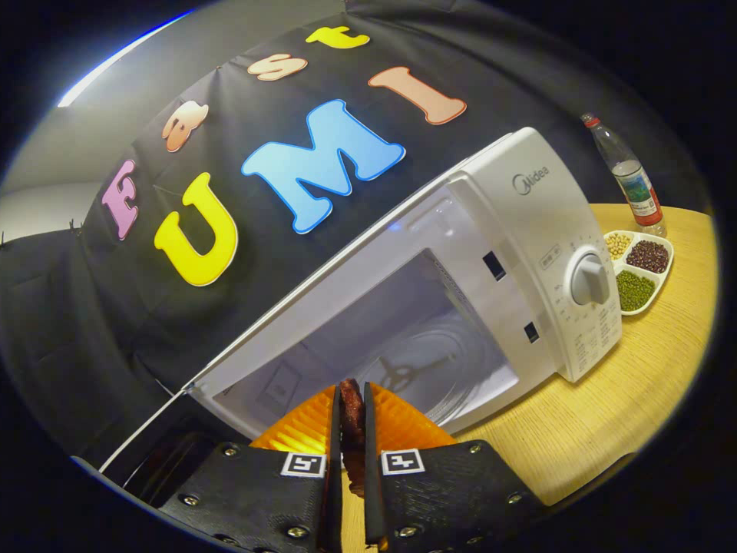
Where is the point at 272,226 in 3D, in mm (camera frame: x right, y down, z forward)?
(-227, -139, 563)

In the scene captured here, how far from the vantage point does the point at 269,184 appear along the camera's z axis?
0.548 meters

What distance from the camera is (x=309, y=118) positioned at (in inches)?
20.60

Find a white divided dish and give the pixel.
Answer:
[667,246]

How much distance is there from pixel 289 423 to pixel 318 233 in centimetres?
51.4

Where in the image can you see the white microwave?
[530, 200]

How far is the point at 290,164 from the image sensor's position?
539 mm

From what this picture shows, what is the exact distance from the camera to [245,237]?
56.9 centimetres

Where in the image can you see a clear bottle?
(626, 176)

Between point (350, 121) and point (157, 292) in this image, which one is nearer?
point (350, 121)

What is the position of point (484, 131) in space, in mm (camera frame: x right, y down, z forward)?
(313, -440, 506)

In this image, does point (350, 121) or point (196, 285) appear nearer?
point (350, 121)

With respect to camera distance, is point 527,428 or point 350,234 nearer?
point 527,428

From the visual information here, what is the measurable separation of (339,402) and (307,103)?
75.8 centimetres

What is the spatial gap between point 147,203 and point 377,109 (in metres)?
0.803

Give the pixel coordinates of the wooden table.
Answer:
[622, 399]

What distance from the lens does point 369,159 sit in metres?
0.532

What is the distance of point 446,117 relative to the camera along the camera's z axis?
508 millimetres

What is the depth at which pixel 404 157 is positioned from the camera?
52.8 cm

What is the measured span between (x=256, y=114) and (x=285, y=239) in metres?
0.456

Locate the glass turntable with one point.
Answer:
[437,376]

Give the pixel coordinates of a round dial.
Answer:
(589,279)

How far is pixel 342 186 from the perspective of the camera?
54.2 centimetres
